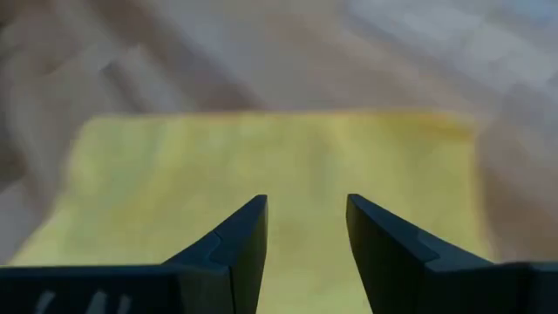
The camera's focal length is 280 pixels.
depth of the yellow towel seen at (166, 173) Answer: ~21.5 cm
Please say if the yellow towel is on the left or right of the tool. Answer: left
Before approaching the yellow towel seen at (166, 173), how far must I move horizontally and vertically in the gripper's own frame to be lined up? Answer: 10.0 cm left, 3.0 cm down
